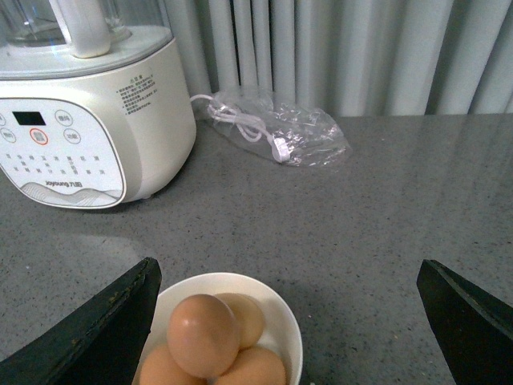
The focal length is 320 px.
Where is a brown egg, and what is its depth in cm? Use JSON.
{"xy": [203, 334], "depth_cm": 18.0}
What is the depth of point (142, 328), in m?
0.088
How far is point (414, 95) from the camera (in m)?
0.537
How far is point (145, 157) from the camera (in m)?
0.350
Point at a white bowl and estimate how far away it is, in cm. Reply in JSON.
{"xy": [280, 337], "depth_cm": 22.3}
